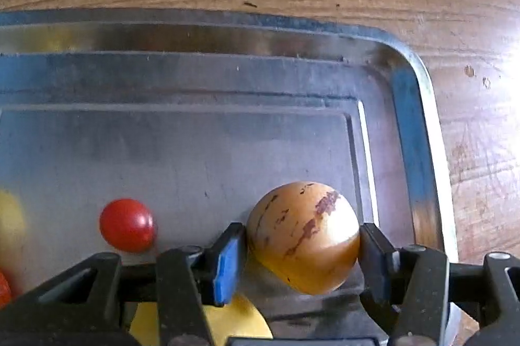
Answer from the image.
1. Tell me how far it is between the steel tray at (x=405, y=111) and the table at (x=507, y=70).
0.123 meters.
2. Which object lies further away from the lens, the steel tray or the streaked yellow fruit?
The steel tray.
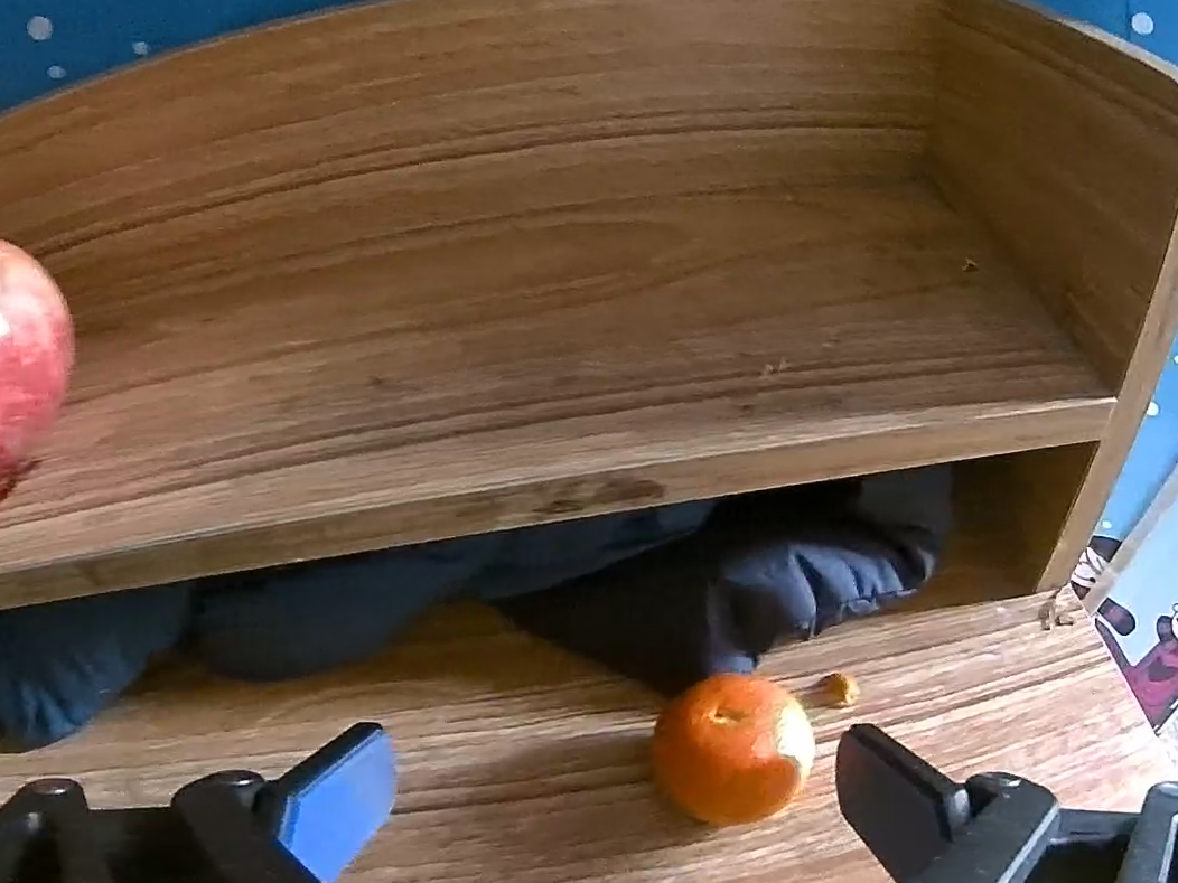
3. Tell me how far it is between the shelf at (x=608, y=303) and the orange at (x=731, y=751).
0.103 meters.
4. Which object lies further away from the lens, the orange or the shelf?
The shelf.
